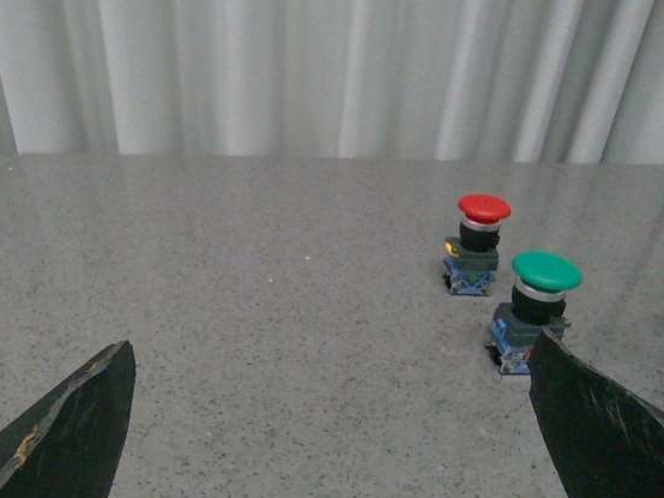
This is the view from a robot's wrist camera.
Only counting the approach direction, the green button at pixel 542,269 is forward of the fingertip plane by 6.5 in.
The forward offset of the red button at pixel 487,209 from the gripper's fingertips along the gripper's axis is 9.6 in.
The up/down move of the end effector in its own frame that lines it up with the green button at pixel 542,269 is 3.3 in down.
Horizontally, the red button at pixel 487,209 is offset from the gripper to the right.
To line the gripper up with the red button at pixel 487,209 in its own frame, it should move 5.7 in right and 3.2 in down.
